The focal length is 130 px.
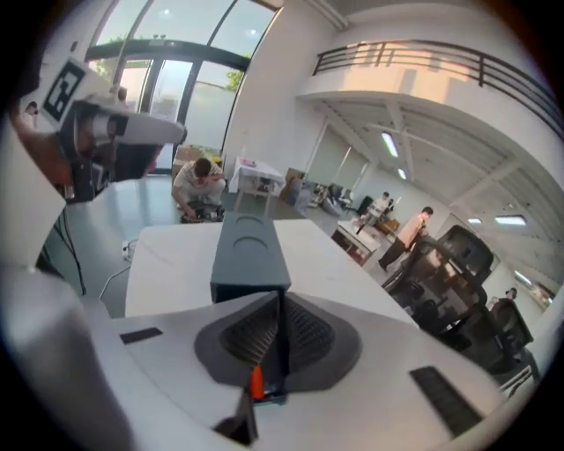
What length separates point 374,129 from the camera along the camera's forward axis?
2726 mm

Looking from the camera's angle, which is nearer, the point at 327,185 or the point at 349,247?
the point at 349,247

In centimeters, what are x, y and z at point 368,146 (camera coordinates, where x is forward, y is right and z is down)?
(439.9, 345.6, -325.8)

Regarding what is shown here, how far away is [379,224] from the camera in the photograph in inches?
218.69

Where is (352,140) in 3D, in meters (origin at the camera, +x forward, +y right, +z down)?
(3.921, 2.443, -3.052)

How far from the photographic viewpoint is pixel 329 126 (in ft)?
10.90

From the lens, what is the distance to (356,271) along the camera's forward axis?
0.50m

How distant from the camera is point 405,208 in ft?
15.25

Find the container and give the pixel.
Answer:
(250, 256)

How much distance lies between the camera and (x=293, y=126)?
2.83 meters

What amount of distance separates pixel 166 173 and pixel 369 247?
417.8 centimetres

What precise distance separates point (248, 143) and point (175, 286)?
3.19 metres

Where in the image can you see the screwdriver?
[256, 382]

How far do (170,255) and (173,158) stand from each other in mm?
3270

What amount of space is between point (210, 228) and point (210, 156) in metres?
2.98

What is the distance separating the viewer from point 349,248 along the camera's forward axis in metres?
1.85

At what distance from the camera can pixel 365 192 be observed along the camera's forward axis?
621.3cm

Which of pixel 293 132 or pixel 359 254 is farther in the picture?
pixel 293 132

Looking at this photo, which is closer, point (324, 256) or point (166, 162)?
point (324, 256)
